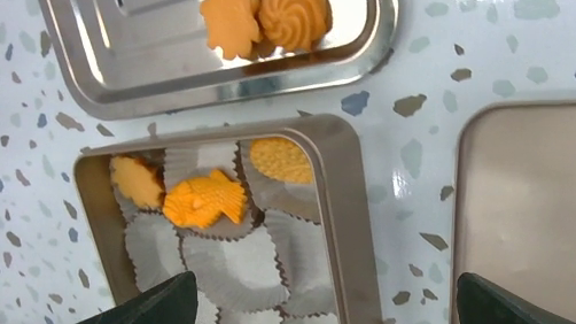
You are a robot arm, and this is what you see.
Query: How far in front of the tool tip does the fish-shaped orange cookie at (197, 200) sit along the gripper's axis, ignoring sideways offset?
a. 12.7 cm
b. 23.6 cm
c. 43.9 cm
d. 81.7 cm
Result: a.
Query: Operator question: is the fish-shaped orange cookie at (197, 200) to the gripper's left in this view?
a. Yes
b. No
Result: a.
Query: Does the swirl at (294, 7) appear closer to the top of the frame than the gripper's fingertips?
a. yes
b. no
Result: a.
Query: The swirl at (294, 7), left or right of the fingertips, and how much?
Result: 1.8 cm left.
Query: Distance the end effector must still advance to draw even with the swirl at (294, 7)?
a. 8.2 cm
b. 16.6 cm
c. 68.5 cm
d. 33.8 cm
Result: b.
